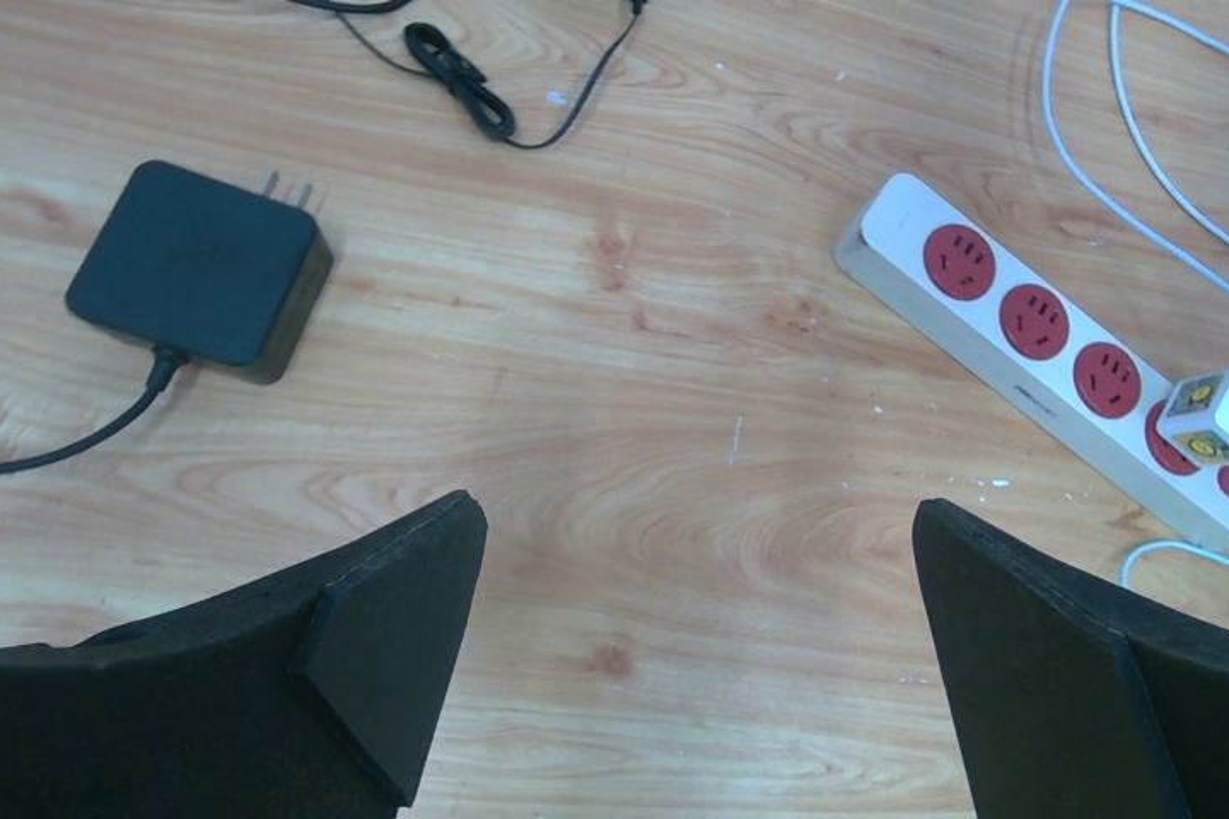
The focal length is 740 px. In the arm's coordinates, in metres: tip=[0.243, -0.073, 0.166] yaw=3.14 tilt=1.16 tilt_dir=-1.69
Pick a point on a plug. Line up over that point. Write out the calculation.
Plug: pixel (200, 277)
Where the gripper would land: (605, 561)
Offset right in the picture ≈ -0.148 m
Offset up in the picture ≈ 0.089 m
Picture right, in the arm's axes = (cos(yaw), sin(yaw)) = (cos(3.14), sin(3.14)) = (-1.000, 0.002)
Picture up, in the arm's axes = (-sin(yaw), cos(yaw)) = (-0.002, -1.000)
Move = offset right * picture right + offset up * picture up = -0.148 * (-1.000, 0.002) + 0.089 * (-0.002, -1.000) = (0.148, -0.089) m
Target = tip + move = (0.243, -0.073) + (0.148, -0.089) = (0.391, -0.162) m
Length of the move = sqrt(0.148^2 + (-0.089)^2) = 0.173 m
Lined up before moving (within 0.02 m)? 0.173 >= 0.02, so no
